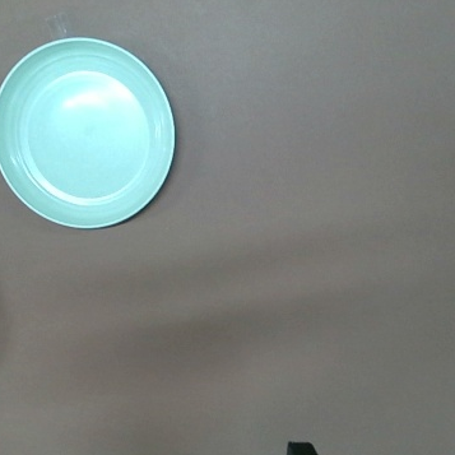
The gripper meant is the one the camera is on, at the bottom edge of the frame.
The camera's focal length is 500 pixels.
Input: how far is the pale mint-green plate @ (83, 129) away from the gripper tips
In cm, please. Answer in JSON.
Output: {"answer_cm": 44.2}
